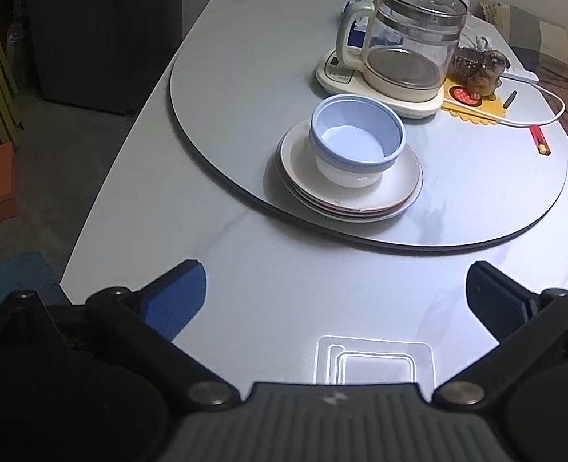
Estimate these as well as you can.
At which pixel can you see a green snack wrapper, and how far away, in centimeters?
This photo doesn't show any green snack wrapper.

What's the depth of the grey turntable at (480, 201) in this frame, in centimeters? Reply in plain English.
Maybe 60.3 cm.

